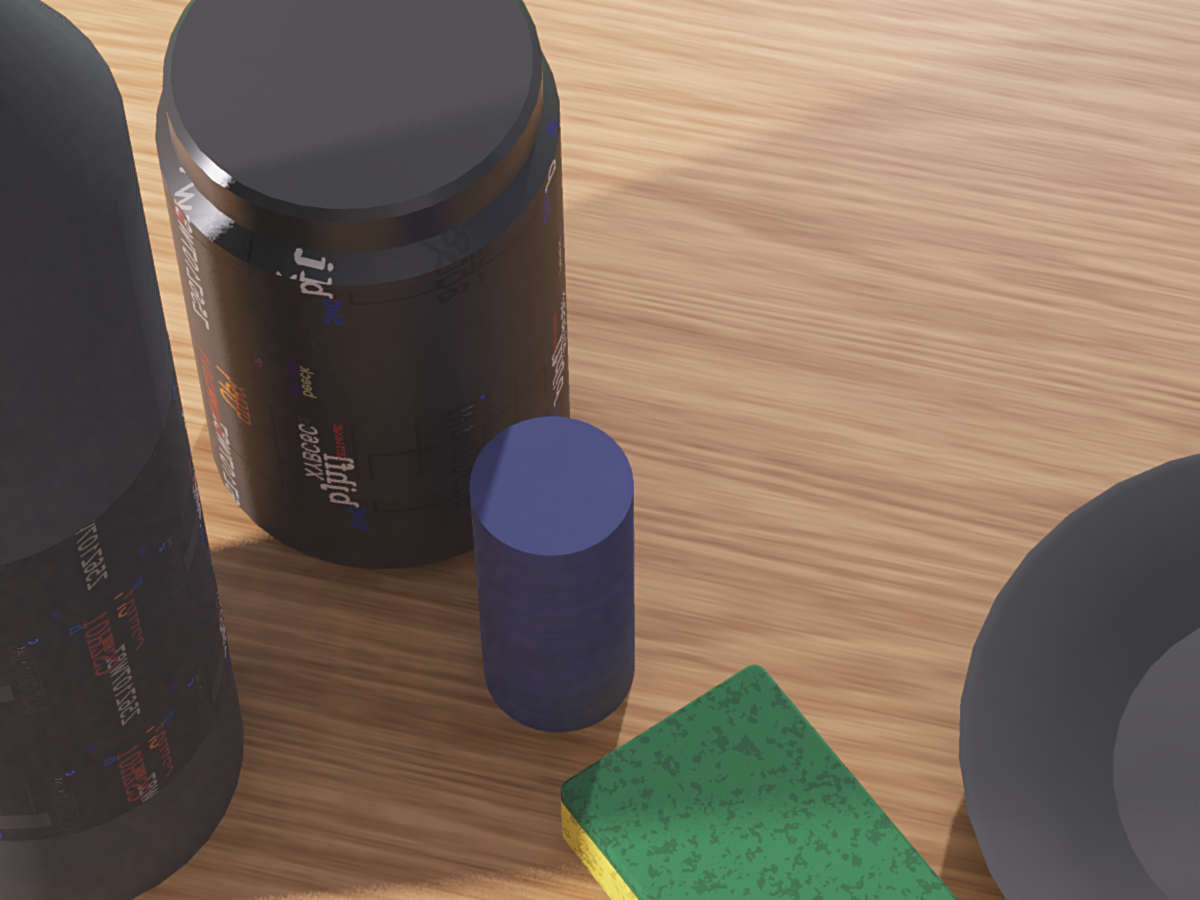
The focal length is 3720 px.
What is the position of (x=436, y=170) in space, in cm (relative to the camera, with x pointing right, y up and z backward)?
(-3.5, 5.9, -78.9)

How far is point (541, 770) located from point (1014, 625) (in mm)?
116

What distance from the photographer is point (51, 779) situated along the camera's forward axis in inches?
31.50

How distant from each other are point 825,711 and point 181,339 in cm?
19.3

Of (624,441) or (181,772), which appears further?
(624,441)

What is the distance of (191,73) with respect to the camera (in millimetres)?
804

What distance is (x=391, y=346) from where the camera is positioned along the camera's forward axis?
2.685 ft

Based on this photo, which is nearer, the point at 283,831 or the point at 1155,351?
the point at 283,831

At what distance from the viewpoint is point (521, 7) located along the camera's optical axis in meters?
0.81

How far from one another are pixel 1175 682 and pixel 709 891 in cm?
13.0

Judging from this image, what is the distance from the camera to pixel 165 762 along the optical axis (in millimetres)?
821

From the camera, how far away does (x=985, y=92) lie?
982 mm

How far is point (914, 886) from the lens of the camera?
830mm

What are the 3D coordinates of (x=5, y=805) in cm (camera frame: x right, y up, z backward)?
(-12.9, -7.7, -80.7)

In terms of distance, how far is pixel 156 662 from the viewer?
789 millimetres

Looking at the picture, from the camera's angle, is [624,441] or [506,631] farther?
[624,441]

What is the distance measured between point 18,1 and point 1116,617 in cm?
33.5

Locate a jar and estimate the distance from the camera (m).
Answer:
(365,257), 0.796 m
